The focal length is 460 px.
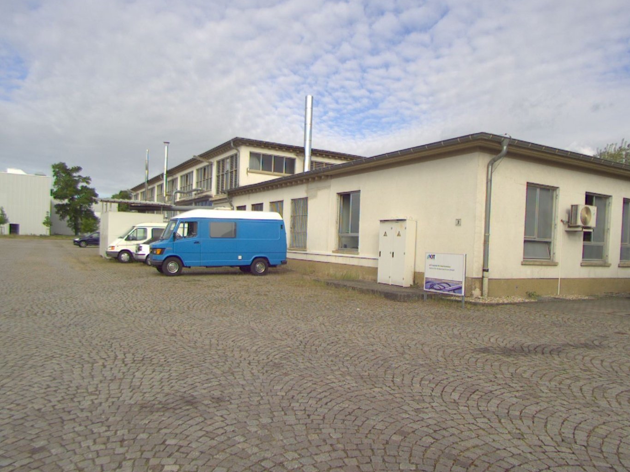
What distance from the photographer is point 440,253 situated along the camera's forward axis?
38.0 ft

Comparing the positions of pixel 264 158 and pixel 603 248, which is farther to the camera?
pixel 264 158

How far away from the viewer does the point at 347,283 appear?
1387cm

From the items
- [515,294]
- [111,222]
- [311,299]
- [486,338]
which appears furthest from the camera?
[111,222]

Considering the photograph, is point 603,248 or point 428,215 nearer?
point 428,215

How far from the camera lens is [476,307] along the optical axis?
1067 centimetres

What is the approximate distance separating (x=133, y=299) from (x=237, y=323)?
3371 mm

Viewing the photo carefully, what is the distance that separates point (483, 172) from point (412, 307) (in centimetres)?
476

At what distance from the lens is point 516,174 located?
1340 centimetres

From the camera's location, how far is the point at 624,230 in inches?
674

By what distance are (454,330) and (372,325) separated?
1396 millimetres

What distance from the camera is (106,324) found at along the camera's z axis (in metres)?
7.44

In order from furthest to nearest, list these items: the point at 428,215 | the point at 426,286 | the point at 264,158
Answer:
1. the point at 264,158
2. the point at 428,215
3. the point at 426,286

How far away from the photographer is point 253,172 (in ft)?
94.9

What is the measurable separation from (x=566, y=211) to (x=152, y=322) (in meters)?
12.8

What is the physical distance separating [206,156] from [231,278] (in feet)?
70.4

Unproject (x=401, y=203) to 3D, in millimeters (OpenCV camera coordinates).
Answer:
(2822, -996, 14932)

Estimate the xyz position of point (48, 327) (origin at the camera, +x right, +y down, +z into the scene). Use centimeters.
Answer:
(-425, 140, 714)

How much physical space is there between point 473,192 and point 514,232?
6.69 ft

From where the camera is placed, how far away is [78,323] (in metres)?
7.60

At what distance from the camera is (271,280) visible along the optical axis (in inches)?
579

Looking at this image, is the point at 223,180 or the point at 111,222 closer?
the point at 111,222

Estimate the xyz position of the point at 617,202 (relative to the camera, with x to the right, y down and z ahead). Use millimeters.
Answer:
(10612, -1142, 16234)
